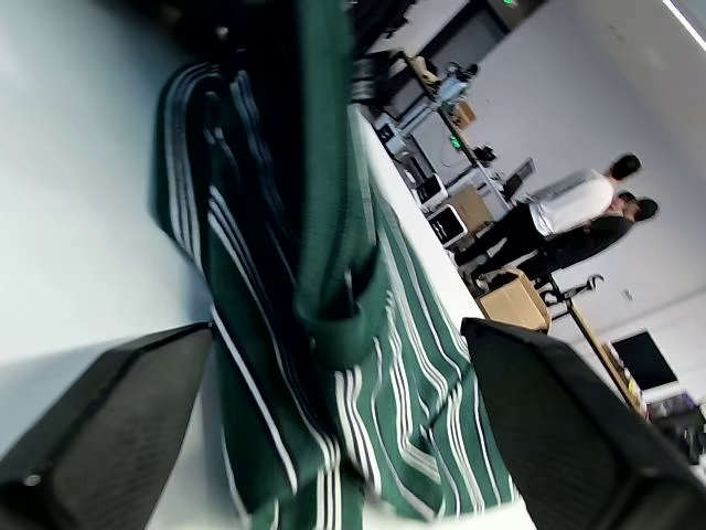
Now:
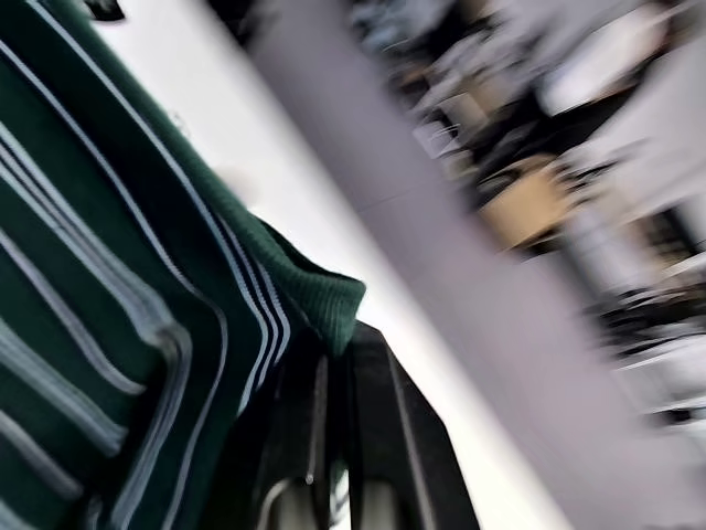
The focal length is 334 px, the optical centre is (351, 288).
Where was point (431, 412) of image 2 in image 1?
on the gripper
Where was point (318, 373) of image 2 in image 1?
on the gripper
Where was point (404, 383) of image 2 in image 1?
on the gripper
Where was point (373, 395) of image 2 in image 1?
on the gripper
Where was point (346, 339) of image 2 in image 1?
on the gripper
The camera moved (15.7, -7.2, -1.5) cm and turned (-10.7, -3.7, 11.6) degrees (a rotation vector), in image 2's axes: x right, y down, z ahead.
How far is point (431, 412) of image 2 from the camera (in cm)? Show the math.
In image 1: it moves with the camera, so can't triangulate
Depth by eye ≈ 6.4 cm
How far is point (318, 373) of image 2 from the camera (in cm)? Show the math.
In image 1: it moves with the camera, so can't triangulate
Depth by eye ≈ 6.7 cm
